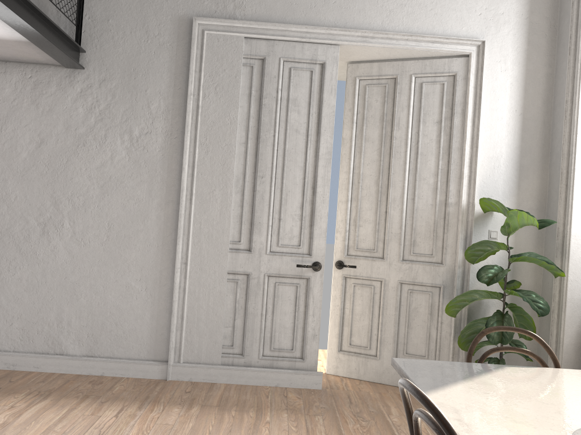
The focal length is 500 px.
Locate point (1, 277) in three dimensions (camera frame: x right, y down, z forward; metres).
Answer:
(-2.32, 0.45, 4.04)

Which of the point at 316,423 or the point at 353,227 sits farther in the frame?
the point at 353,227

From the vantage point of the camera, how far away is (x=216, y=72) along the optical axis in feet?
13.4

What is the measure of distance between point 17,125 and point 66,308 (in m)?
1.53

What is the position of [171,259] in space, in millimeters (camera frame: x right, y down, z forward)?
(-965, 302, 4067)

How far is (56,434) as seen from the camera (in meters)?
2.91

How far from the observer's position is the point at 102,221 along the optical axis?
13.3 feet

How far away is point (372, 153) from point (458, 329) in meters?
1.66

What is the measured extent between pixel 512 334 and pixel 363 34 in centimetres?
257

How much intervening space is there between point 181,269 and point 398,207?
1899 millimetres

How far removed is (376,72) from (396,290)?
1.92 metres

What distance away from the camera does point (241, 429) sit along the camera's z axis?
3.16 metres

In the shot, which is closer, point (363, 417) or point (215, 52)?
point (363, 417)

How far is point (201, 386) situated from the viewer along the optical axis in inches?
155

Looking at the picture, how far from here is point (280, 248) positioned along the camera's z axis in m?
4.13

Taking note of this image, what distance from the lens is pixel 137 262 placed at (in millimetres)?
4061

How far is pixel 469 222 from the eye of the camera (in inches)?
161

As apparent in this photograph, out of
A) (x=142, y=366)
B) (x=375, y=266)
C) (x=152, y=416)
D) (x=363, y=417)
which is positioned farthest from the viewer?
(x=375, y=266)

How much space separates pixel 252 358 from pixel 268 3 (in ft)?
9.54

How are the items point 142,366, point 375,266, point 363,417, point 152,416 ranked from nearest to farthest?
point 152,416 → point 363,417 → point 142,366 → point 375,266

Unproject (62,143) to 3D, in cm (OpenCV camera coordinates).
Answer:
(-184, -63, 406)

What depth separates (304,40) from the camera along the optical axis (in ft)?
13.5
